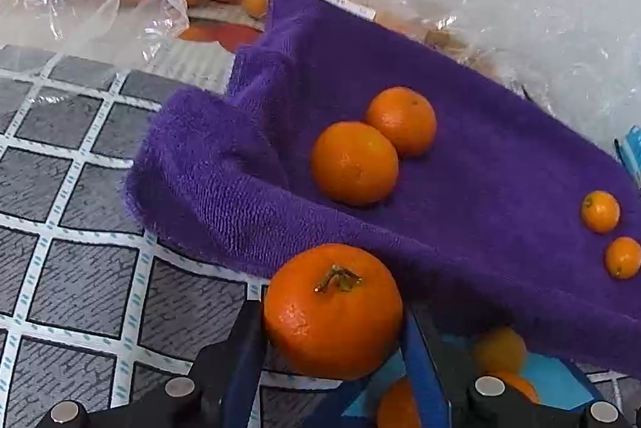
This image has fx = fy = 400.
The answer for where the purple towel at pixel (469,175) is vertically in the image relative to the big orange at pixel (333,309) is up.
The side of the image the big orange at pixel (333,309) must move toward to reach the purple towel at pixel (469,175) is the right.
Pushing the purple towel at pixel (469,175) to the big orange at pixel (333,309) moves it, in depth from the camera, closer
